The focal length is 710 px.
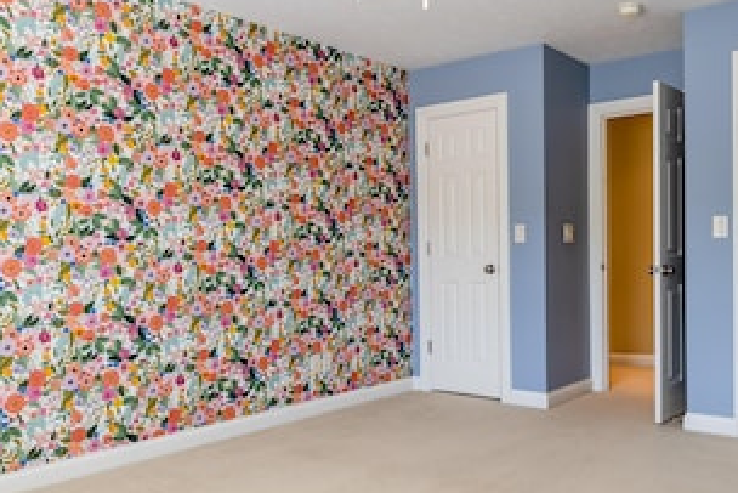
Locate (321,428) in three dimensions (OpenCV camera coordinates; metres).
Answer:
(-0.27, 1.10, 4.41)

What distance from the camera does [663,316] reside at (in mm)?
4283

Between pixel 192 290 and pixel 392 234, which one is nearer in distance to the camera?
pixel 192 290

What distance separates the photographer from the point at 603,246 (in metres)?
5.18

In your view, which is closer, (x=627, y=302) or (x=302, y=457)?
(x=302, y=457)

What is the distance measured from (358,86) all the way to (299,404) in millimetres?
2215

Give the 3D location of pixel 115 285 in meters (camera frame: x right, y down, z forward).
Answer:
(-1.27, 0.19, 3.79)

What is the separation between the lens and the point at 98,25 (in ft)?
12.1

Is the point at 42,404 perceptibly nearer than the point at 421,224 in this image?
Yes

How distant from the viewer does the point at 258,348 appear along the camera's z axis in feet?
14.6

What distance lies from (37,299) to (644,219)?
4.92 meters

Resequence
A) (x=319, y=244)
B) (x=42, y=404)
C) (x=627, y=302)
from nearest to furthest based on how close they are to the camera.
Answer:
(x=42, y=404)
(x=319, y=244)
(x=627, y=302)

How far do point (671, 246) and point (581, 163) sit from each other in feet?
3.49

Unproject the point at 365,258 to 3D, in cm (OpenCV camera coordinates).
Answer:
(0, 8, 512)

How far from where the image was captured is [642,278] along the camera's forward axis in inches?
250

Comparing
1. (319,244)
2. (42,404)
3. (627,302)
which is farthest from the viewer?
(627,302)

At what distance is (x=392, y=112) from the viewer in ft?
17.4

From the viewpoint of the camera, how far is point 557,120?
16.0 ft

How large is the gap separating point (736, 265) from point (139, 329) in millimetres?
3274

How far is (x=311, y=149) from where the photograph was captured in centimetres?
474

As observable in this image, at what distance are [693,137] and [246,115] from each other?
8.72ft

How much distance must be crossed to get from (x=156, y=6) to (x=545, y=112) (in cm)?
251

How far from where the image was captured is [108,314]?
12.4ft
